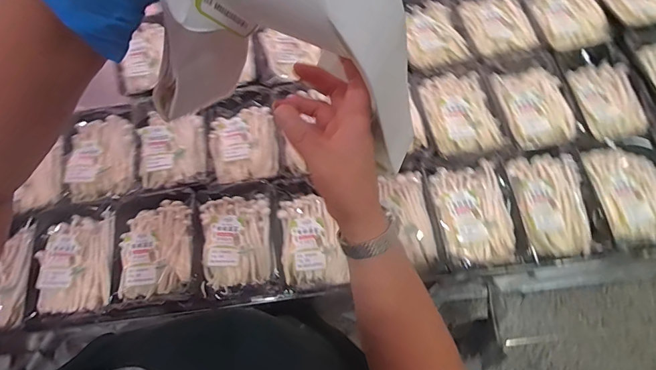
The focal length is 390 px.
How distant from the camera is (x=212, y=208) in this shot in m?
0.60

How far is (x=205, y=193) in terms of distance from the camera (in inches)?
23.76

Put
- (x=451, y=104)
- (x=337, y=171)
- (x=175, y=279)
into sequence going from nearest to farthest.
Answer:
1. (x=337, y=171)
2. (x=175, y=279)
3. (x=451, y=104)

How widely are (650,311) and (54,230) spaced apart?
1.82 m

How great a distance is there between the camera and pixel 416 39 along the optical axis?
0.69 metres

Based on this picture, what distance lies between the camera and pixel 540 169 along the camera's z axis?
59.5cm

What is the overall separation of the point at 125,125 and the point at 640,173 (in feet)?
2.73

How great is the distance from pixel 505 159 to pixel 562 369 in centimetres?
114.1

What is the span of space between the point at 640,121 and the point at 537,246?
28.1cm

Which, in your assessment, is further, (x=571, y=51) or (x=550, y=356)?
(x=550, y=356)

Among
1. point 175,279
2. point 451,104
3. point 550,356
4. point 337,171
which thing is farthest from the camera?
point 550,356

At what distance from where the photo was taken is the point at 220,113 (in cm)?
67.7

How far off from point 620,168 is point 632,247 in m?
0.12

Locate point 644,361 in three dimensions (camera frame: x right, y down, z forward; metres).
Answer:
(1.110, 0.618, 1.353)

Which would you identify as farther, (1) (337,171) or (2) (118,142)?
(2) (118,142)

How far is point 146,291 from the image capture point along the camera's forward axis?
56.3 cm

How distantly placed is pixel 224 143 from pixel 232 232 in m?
0.15

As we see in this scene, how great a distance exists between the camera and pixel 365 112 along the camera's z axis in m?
0.31

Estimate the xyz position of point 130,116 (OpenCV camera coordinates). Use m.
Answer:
(-0.335, -0.116, 0.657)

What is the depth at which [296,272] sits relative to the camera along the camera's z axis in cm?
55.0

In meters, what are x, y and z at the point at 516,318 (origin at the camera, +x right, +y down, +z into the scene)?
(0.674, 0.476, 1.383)

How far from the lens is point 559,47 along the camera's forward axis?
0.68 m
